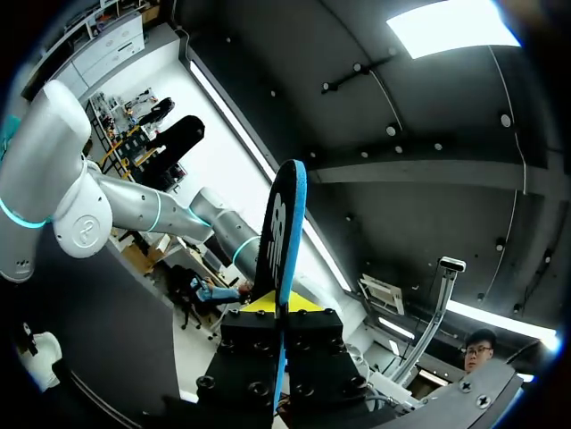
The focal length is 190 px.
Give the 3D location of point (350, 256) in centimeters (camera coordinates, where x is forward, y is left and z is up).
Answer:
(401.9, -149.2, -82.6)

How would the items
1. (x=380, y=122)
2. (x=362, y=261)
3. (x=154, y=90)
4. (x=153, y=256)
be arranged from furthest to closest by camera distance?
(x=362, y=261), (x=154, y=90), (x=153, y=256), (x=380, y=122)

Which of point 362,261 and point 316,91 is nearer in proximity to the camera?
point 316,91

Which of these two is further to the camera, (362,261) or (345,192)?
(362,261)

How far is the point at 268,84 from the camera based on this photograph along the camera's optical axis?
271.5cm

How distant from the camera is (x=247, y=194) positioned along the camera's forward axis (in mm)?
3277

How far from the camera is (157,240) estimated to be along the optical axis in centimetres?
235.6

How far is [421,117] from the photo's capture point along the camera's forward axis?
1342 millimetres

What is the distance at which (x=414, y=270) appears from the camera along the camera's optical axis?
2765 millimetres

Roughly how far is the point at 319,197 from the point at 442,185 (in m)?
2.203

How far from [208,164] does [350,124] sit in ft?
7.473

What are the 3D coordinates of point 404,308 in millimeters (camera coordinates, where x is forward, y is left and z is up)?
(2870, -2390, -1768)

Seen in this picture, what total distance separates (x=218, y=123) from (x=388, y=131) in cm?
269.5

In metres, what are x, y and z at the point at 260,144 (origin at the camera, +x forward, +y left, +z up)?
(2.867, 0.371, 1.209)

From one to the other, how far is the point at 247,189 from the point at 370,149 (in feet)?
6.987

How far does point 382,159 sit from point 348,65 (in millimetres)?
1199

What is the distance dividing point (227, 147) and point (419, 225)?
3349 mm

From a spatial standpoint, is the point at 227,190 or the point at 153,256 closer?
the point at 153,256

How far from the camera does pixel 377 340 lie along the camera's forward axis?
4.608 metres

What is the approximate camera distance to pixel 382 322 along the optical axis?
13.241ft

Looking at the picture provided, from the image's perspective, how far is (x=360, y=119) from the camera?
2.000 m

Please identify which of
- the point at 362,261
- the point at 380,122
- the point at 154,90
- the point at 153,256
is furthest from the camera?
the point at 362,261

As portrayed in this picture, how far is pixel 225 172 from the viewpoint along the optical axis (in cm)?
303.7
